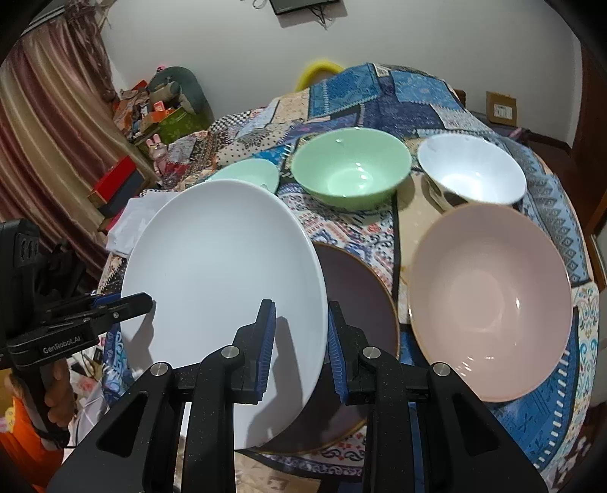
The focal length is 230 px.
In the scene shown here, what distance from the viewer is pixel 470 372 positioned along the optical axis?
12.0 centimetres

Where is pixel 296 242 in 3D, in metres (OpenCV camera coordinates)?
(0.000, -0.005, 0.128)

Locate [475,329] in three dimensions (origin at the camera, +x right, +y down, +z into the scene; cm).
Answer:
(14.8, 6.4, 14.5)

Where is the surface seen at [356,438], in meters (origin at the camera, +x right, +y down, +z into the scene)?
(0.043, 0.132, 0.123)

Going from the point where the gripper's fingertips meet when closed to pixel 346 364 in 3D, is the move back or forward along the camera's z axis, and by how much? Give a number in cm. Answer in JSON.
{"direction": "back", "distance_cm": 5.4}

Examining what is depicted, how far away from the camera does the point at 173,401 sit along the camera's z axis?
6.1 centimetres

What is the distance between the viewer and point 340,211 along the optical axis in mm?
267

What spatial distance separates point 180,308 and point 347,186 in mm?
240

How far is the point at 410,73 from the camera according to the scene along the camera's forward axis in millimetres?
508

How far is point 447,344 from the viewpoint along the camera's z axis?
142 mm

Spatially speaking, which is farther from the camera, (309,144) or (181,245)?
(309,144)

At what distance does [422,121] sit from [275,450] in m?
0.577

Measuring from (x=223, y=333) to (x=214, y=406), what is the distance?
0.100 meters

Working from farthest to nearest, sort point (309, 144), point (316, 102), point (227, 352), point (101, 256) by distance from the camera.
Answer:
1. point (101, 256)
2. point (316, 102)
3. point (309, 144)
4. point (227, 352)

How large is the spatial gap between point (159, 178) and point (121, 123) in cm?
93.1

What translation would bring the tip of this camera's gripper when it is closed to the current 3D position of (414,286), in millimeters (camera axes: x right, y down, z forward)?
(80, -13, 16)

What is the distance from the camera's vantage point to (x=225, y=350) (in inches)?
3.05

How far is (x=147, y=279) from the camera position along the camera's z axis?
17.9cm

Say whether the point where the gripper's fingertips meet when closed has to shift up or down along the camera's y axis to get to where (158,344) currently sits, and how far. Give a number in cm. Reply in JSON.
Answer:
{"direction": "down", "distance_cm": 4.0}

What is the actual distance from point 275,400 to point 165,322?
4.59 inches

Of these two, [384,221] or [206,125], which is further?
[206,125]

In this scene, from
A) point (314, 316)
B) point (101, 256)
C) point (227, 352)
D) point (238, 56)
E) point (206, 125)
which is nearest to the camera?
point (227, 352)

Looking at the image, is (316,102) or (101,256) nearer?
(316,102)

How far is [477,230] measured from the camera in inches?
6.19

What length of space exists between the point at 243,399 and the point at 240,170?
387 millimetres

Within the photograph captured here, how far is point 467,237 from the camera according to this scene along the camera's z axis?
162mm

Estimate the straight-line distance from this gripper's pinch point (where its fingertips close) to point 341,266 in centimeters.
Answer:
8.4
